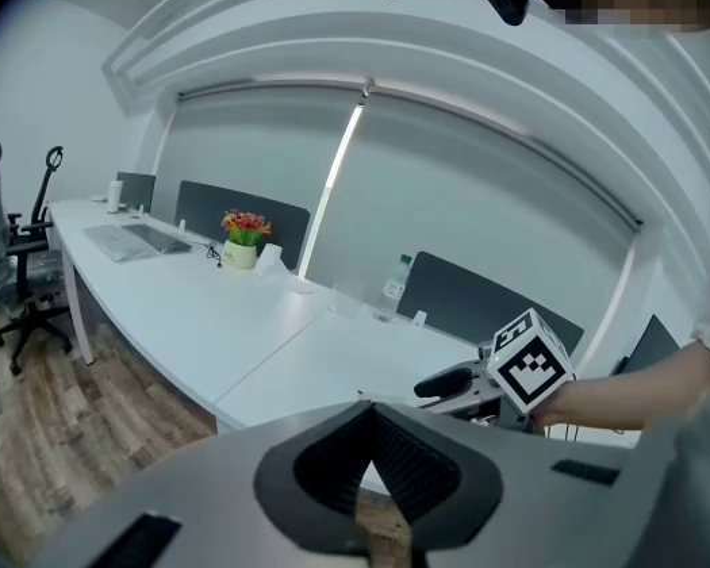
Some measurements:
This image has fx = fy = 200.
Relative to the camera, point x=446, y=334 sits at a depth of 67.8 centimeters.
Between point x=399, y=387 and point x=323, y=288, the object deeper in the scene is point x=323, y=288.
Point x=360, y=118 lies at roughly 91.5 centimeters from the camera.
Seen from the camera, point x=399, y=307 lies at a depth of 70.2 centimeters.
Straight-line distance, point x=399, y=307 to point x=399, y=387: 38.3 centimeters.
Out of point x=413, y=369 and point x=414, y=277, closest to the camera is point x=413, y=369.
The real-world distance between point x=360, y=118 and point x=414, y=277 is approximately 89.0 centimeters.
